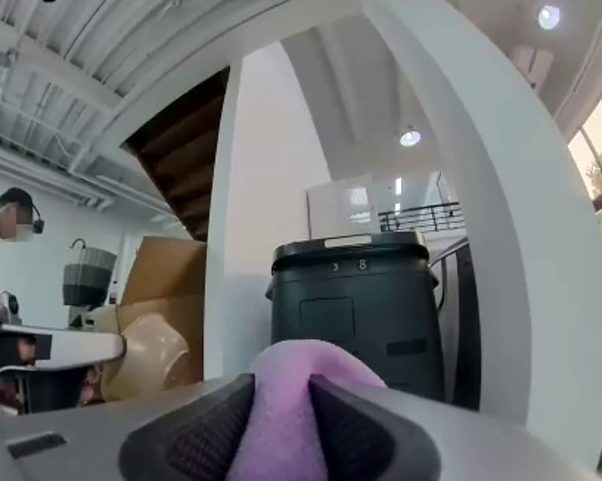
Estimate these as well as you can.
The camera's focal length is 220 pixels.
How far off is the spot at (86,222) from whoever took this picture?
2.254 m
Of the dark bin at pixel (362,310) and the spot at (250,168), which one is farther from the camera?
the spot at (250,168)
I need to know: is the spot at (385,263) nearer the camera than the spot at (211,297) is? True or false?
true
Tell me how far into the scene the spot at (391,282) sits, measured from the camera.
0.611 m
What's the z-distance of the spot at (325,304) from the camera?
0.622 m
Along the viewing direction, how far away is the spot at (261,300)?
0.957 m
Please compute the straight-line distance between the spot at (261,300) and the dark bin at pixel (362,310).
0.506 m
